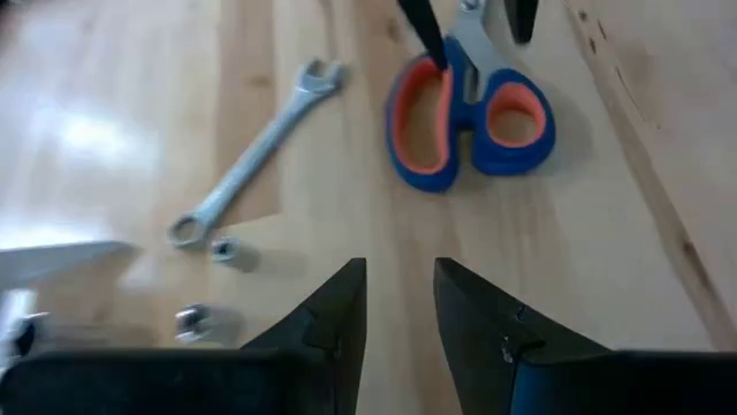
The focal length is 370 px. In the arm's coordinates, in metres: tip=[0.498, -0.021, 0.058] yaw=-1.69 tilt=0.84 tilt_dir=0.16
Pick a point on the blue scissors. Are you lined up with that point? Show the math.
Blue scissors: at (472, 115)
Spot straight below the gripper: (435, 311)
Offset right in the image ≈ 0.027 m
Offset up in the image ≈ 0.089 m
Image right, in the arm's axes = (cos(yaw), sin(yaw)) = (cos(-1.69), sin(-1.69)) = (-0.119, -0.993)
Image up, in the arm's axes = (-sin(yaw), cos(yaw)) = (0.993, -0.119)
Move = offset right * image right + offset up * image up = 0.027 * (-0.119, -0.993) + 0.089 * (0.993, -0.119) = (0.085, -0.037) m
Goal = tip + move = (0.498, -0.021) + (0.085, -0.037) = (0.583, -0.058) m
Distance to move = sqrt(0.085^2 + (-0.037)^2) = 0.093 m
Lined up (within 0.02 m)? 0.093 >= 0.02, so no
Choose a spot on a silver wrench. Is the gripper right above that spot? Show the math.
Silver wrench: at (256, 155)
Spot straight below the gripper: (435, 311)
Offset right in the image ≈ -0.095 m
Offset up in the image ≈ 0.091 m
Image right, in the arm's axes = (cos(yaw), sin(yaw)) = (cos(-1.69), sin(-1.69)) = (-0.119, -0.993)
Image up, in the arm's axes = (-sin(yaw), cos(yaw)) = (0.993, -0.119)
Move = offset right * image right + offset up * image up = -0.095 * (-0.119, -0.993) + 0.091 * (0.993, -0.119) = (0.102, 0.084) m
Goal = tip + move = (0.498, -0.021) + (0.102, 0.084) = (0.600, 0.063) m
Distance to move = sqrt(0.102^2 + 0.084^2) = 0.132 m
Lined up (within 0.02 m)? 0.132 >= 0.02, so no
